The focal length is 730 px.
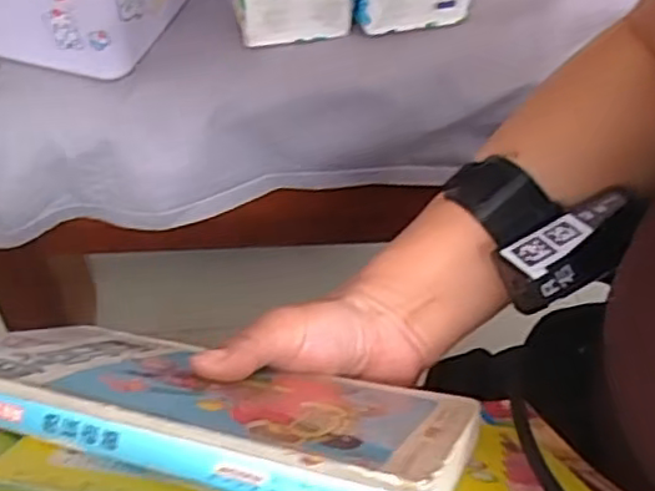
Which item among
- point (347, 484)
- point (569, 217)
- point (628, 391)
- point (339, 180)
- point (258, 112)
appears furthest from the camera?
point (339, 180)

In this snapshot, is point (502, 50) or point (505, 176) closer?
point (505, 176)

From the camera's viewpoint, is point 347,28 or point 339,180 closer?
point 347,28

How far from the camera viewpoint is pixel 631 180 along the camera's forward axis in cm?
38.9

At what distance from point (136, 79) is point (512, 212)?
13.63 inches

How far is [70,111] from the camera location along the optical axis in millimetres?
592

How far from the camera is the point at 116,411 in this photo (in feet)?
0.77

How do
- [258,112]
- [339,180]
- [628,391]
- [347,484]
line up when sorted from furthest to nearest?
[339,180]
[258,112]
[628,391]
[347,484]

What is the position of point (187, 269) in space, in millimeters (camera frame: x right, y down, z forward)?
(-205, 35, 1057)

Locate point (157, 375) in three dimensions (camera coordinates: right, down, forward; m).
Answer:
(-0.071, 0.054, 0.302)

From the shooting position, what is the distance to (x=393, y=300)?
0.39 meters

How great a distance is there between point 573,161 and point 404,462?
0.22m

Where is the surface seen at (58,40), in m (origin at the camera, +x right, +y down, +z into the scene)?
(-0.221, -0.169, 0.567)

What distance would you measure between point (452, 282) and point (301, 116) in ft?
0.90

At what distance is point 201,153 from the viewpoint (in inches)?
24.24

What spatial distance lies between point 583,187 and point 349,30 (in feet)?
1.00

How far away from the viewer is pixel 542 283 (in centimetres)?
35.0

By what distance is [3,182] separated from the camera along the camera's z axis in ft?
2.05

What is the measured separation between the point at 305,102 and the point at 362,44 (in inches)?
2.86

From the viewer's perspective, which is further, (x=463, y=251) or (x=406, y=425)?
(x=463, y=251)

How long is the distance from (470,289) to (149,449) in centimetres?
21.9

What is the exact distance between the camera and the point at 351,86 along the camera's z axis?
61.1cm

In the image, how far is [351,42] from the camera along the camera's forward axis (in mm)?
623
